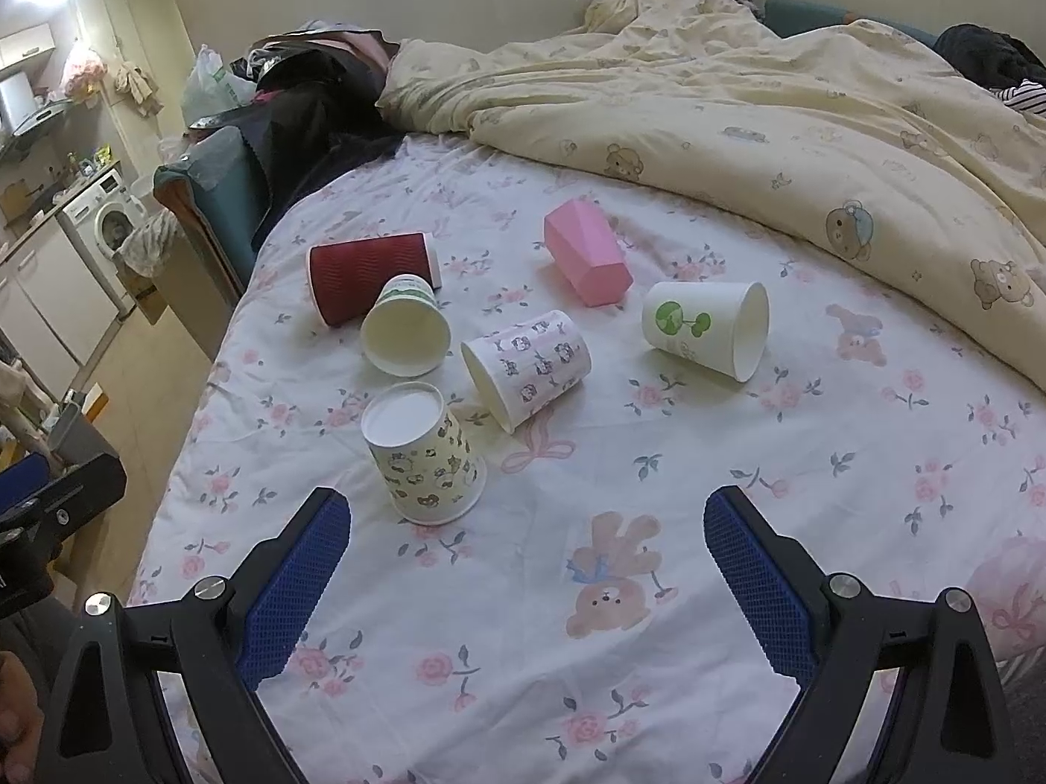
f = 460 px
In camera terms, the target is the cartoon-print cup at column 434, row 475: what left/right, up/down and forward/back move should the patterned cup at column 405, row 330 make to get there?
[A] 0.04m right, 0.09m up, 0.10m back
[B] 0.04m right, 0.09m down, 0.10m back
[C] 0.04m left, 0.09m up, 0.10m back
[D] 0.04m left, 0.09m down, 0.10m back
[B]
To reach the cartoon-print cup at column 434, row 475, which is stationary, would the pink box at column 583, row 246 move closer to the camera or farther from the camera?
[A] farther
[B] closer
[B]
For the pink box at column 583, row 246, the stationary target, which direction must the patterned cup at column 405, row 330 be moved horizontally in the image?
[A] left
[B] right
[B]
With the gripper fingers opening to 0.1m, is the pink box at column 583, row 246 narrow enough to fit between them?
[A] Yes
[B] No
[A]
Is the cartoon-print cup at column 434, row 475 narrow enough for gripper fingers that max out at 0.038m?
[A] Yes
[B] No
[B]
To get the cartoon-print cup at column 434, row 475 to the pink box at column 583, row 246, which way does it have to go in the frame: down or up?
[A] down
[B] up
[B]
